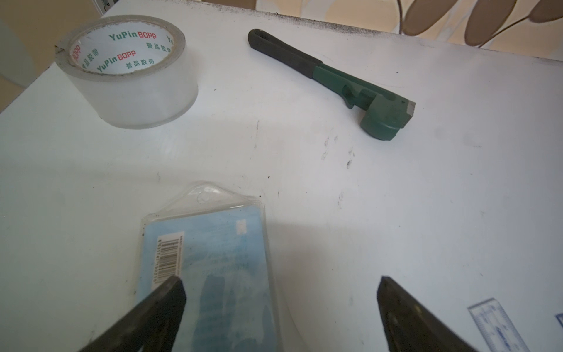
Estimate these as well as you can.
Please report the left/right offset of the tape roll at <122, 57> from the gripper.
left: 16.4 centimeters
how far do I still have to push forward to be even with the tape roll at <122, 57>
17.0 centimeters
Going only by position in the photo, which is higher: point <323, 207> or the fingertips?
point <323, 207>
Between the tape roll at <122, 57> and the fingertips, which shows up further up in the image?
the tape roll at <122, 57>
